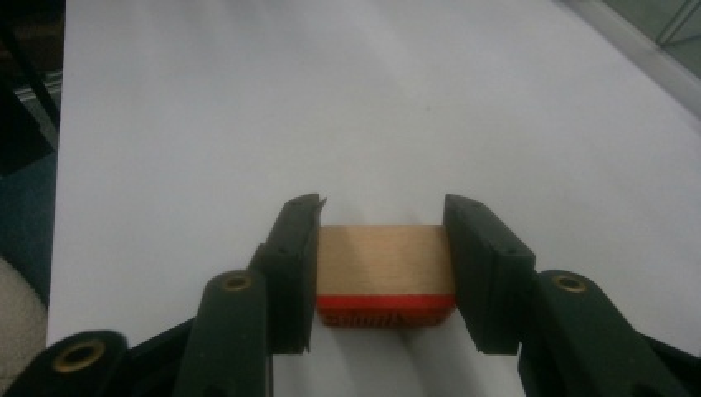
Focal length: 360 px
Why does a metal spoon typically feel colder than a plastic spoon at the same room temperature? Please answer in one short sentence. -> Metal conducts heat away from the skin faster than plastic does.
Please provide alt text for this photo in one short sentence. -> A dark gripper holds a small tan and red block above a white surface.
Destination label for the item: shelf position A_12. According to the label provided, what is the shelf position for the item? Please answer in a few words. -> Shelf position A_12
Distance, the spot at 652,141 to the small wooden block at pixel 386,262 in meters? Just the number. -> 0.123
How do the spot at 326,174 and the small wooden block at pixel 386,262 compare, which is closer to the camera? -> small wooden block at pixel 386,262
From the camera's point of view, is the spot at 152,239 more than 0.2 meters away? -> No.
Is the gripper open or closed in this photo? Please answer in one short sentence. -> The gripper is closed around an object.
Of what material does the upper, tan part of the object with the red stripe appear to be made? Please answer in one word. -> Wood
What's the z-distance of the spot at 151,105 from the camera in meters? Just the number. -> 0.150
